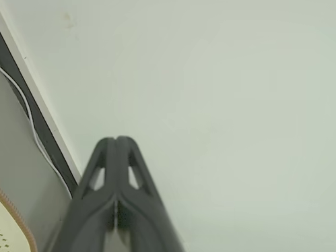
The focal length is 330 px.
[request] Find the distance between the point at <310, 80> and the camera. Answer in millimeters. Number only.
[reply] 638
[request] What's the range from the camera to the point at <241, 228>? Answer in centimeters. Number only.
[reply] 88.7
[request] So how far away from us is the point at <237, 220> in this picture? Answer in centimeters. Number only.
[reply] 87.0
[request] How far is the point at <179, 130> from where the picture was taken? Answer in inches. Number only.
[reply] 28.5
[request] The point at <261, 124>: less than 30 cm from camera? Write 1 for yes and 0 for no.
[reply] 0
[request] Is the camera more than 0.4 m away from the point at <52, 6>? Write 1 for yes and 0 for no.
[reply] 1
